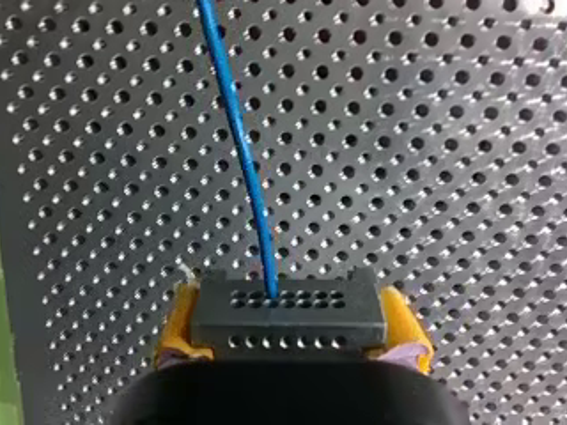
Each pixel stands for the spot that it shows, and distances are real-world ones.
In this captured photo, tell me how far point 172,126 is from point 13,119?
0.101 m

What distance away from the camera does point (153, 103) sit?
0.331 metres

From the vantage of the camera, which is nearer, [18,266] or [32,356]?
[18,266]

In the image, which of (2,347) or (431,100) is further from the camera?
(2,347)

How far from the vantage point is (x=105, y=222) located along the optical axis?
1.185 feet

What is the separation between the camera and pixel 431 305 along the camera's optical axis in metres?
0.371

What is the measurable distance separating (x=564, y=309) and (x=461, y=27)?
0.669 feet

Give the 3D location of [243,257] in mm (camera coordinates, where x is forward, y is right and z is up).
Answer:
(365, -27, -31)

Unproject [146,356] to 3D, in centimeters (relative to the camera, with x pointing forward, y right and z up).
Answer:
(40.4, -10.5, -11.0)

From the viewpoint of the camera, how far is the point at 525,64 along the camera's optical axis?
12.09 inches

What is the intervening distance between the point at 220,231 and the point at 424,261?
13.9 centimetres

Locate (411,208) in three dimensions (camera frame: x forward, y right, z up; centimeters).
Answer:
(34.6, 8.3, 0.3)

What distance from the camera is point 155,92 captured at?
32.9cm

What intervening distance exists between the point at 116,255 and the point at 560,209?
29.5 cm

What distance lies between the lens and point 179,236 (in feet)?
1.192

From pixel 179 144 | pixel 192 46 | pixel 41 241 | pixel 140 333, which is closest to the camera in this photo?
pixel 192 46

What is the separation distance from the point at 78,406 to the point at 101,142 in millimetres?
224

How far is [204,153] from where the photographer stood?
1.116ft

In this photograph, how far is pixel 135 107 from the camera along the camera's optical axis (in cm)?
32.9

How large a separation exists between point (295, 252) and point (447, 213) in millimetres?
102

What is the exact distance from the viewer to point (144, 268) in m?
0.378

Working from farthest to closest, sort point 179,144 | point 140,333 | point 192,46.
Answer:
point 140,333
point 179,144
point 192,46
